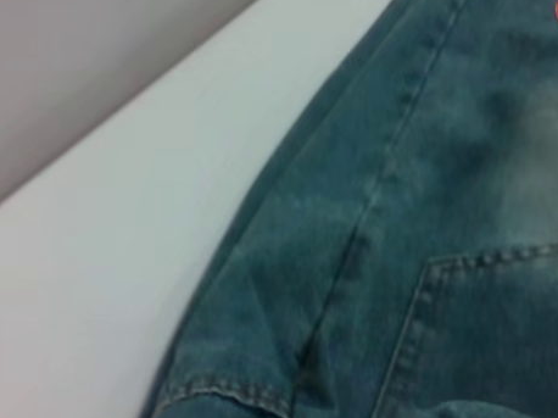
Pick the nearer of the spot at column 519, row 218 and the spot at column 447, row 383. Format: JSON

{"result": "spot at column 447, row 383"}

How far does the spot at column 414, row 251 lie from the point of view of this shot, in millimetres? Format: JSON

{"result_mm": 351}

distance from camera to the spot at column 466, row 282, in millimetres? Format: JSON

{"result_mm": 338}

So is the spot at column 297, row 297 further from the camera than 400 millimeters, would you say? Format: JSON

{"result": false}

